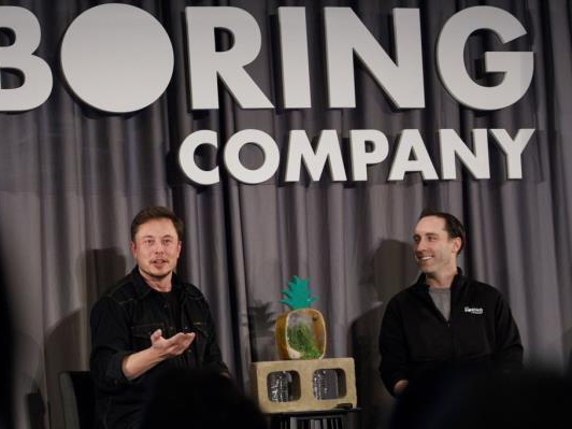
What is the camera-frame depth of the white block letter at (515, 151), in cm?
1015.6
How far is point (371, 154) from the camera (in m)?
9.89
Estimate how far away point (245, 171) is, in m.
9.58
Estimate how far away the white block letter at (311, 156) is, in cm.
975.8
